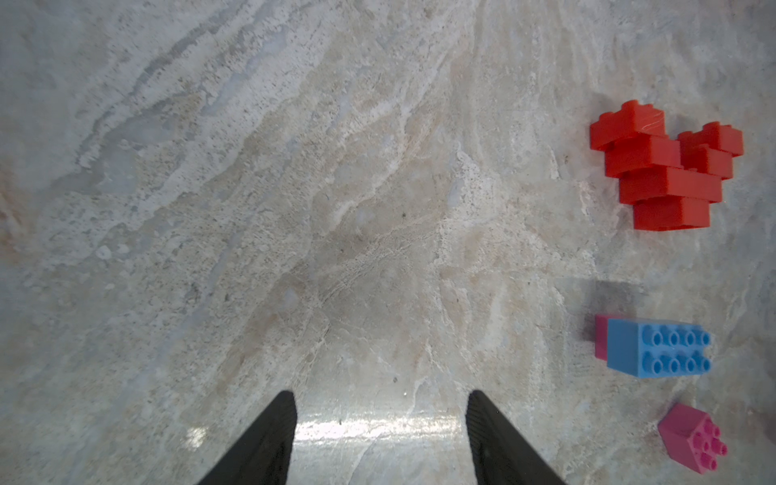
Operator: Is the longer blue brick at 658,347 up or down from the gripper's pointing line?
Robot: Down.
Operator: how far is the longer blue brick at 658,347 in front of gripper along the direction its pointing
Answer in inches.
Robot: 2.6in.
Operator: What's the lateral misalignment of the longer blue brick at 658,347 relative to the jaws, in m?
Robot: 0.180m right.
